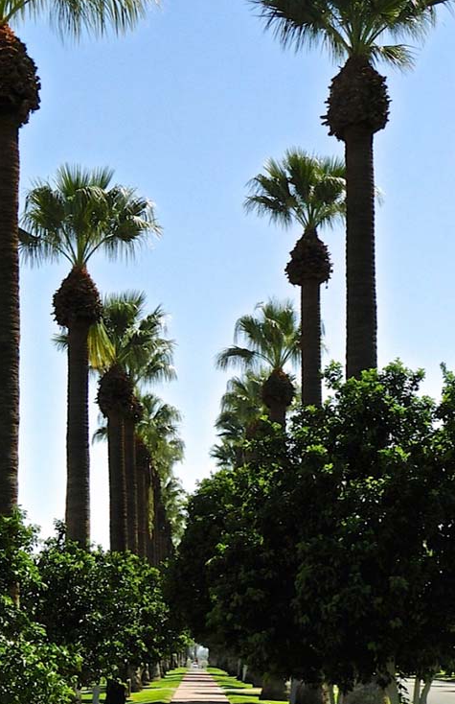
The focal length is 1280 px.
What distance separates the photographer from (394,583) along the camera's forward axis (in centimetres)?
1708

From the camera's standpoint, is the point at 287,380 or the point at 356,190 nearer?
the point at 356,190

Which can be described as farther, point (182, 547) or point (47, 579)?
point (182, 547)

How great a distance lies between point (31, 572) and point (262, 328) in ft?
118

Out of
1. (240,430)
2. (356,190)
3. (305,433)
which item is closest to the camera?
(305,433)

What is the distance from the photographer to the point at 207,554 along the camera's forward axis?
36771mm

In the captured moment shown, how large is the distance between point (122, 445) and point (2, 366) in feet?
80.9

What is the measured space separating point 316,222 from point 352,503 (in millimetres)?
18035

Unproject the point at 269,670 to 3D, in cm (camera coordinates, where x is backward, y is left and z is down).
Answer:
(-1993, -66, 501)

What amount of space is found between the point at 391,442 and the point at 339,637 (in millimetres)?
3313

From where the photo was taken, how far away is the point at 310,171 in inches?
1398

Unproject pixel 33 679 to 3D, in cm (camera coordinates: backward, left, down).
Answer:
(-1451, 222, 374)

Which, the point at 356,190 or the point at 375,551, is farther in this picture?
the point at 356,190

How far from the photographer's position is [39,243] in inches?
1333

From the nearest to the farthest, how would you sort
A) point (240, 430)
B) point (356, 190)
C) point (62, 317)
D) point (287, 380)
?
point (356, 190) < point (62, 317) < point (287, 380) < point (240, 430)

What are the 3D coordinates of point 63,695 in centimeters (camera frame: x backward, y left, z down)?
(-1521, 196, 411)

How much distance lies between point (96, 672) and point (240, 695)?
26926mm

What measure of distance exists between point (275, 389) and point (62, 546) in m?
20.9

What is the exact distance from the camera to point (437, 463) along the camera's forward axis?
1853 cm

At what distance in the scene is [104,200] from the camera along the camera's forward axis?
33229mm

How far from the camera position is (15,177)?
67.0 ft

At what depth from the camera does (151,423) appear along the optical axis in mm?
70171

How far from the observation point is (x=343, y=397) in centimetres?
2004
